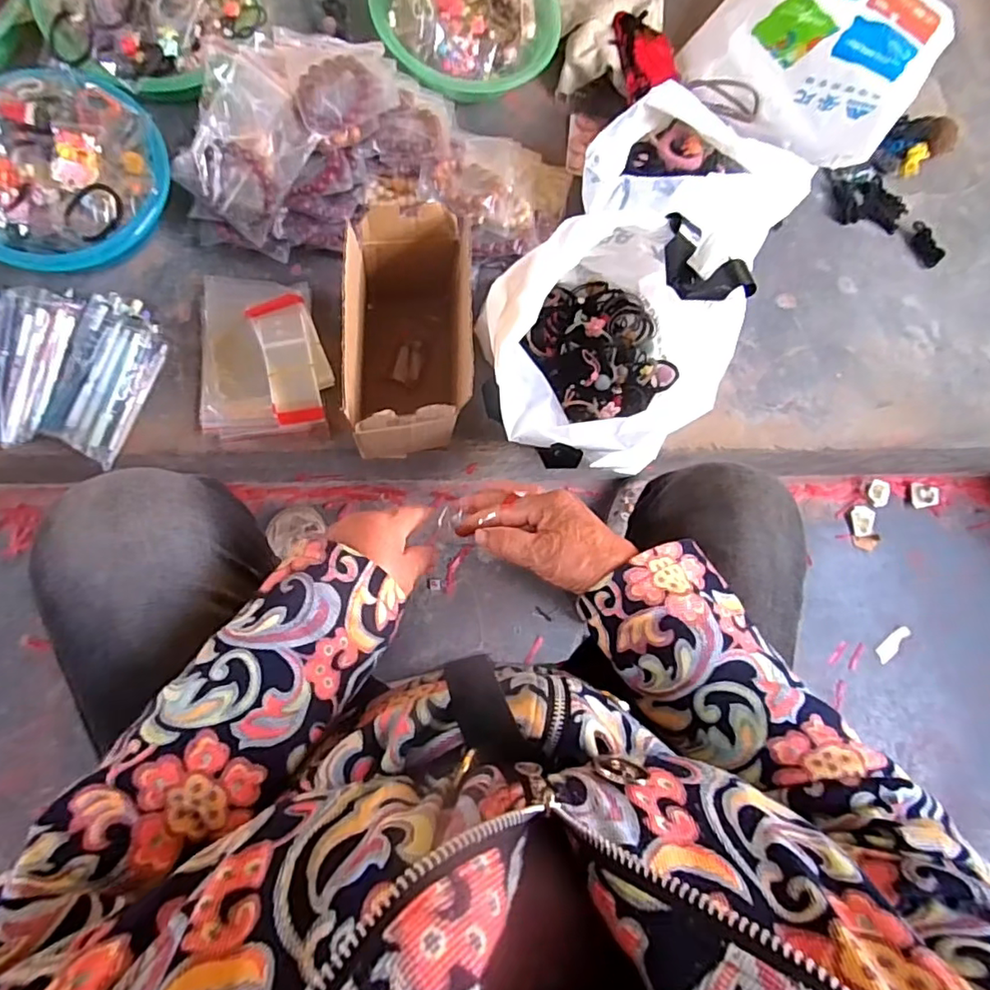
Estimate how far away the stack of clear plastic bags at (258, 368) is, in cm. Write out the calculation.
Endpoints: (261, 280), (261, 437)
Actual size ≈ 18.4 cm
Size in pixels = 437 − 280 = 157 px
Focal length ≈ 570 px
Distance = focal length × actual size ÷ size in pixels = 570 × 18.4 ÷ 157 = 66.8 cm
